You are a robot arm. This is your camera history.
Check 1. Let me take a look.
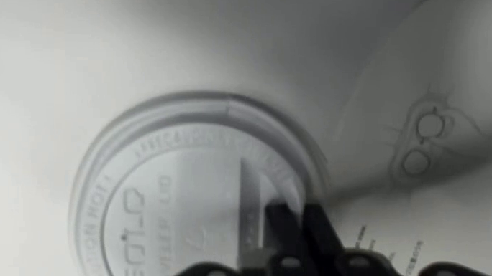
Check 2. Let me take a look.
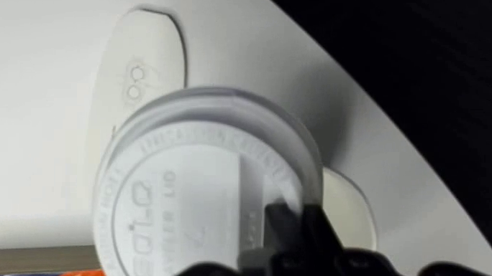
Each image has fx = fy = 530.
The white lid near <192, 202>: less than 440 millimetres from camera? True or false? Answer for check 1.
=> true
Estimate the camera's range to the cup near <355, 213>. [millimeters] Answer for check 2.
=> 251 millimetres
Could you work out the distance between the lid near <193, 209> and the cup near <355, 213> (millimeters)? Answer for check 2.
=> 96 millimetres
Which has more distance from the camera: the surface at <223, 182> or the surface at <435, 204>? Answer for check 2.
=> the surface at <435, 204>
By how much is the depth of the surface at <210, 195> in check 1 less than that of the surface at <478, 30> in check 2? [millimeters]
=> 991 millimetres
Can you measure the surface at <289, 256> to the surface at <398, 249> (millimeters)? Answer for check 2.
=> 272 millimetres
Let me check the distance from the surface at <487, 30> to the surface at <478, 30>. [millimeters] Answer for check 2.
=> 17 millimetres
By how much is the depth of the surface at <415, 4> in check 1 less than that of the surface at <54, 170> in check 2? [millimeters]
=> 200 millimetres
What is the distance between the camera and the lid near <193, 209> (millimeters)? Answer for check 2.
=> 185 millimetres
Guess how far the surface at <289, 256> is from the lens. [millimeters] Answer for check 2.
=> 128 millimetres
